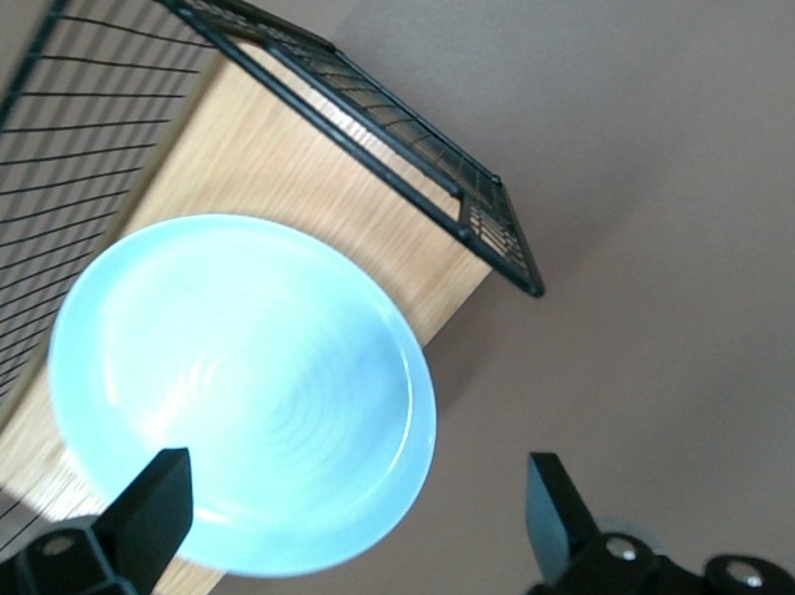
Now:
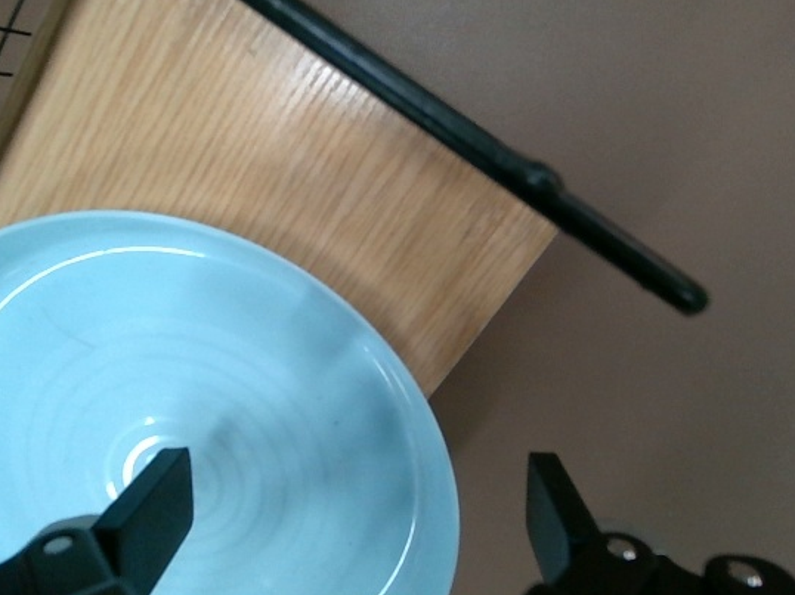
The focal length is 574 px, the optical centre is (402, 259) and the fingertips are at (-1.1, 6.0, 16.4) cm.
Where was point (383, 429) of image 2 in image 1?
[391, 368]
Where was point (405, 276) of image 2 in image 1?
[412, 267]
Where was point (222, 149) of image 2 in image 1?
[299, 178]
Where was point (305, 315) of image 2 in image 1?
[344, 288]
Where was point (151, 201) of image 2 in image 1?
[250, 207]
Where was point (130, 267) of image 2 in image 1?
[236, 249]
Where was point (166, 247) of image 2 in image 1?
[260, 237]
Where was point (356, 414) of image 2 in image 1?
[374, 356]
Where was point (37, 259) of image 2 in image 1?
[178, 240]
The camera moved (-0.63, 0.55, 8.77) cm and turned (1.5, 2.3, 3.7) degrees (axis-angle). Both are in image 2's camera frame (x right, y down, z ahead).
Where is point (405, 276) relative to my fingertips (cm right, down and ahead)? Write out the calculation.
Same point in image 1: (412, 267)
Lens distortion: small
Without the rotation = (412, 267) rotated by (-1.5, -2.3, -3.7) degrees = (390, 282)
Shift in x = 390 − 405 = -15 px
Pixels from centre = 390 − 402 = -12 px
Depth = (focal length × move right − pixels from centre × move ahead) / shift = (574 × (-0.63) − (-12) × 8.77) / (-15) = (-361.62 − (-105.24)) / (-15) = -256.38 / (-15) = 17.1 cm
Right of the camera = (x − centre x) × depth / focal length = (405 − 402) × 17.1 / 574 = 0.1 cm
Down from the camera = (y − centre y) × depth / focal length = (276 − 259) × 17.1 / 574 = 0.5 cm
Offset = (right, down, depth) − fingertips = (0.1, 0.5, 17.1) − (-1.1, 6.0, 16.4) = (1.2, -5.5, 0.7) cm
Would closing now pinch that exact spot? no
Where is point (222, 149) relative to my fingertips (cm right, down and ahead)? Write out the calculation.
Same point in image 1: (299, 178)
Lens distortion: small
Without the rotation = (299, 178) rotated by (-1.5, -2.3, -3.7) degrees = (271, 200)
Shift in y = 200 − 149 = 51 px
Pixels from centre = 200 − 259 = -59 px
Depth = (focal length × move down − pixels from centre × move ahead) / shift = (574 × 0.55 − (-59) × 8.77) / 51 = (315.7 − (-517.43)) / 51 = 833.13 / 51 = 16.3 cm
Right of the camera = (x − centre x) × depth / focal length = (222 − 402) × 16.3 / 574 = -5.1 cm
Down from the camera = (y − centre y) × depth / focal length = (149 − 259) × 16.3 / 574 = -3.1 cm
Offset = (right, down, depth) − fingertips = (-5.1, -3.1, 16.3) − (-1.1, 6.0, 16.4) = (-4.0, -9.1, -0.1) cm
Would closing now pinch that exact spot? no
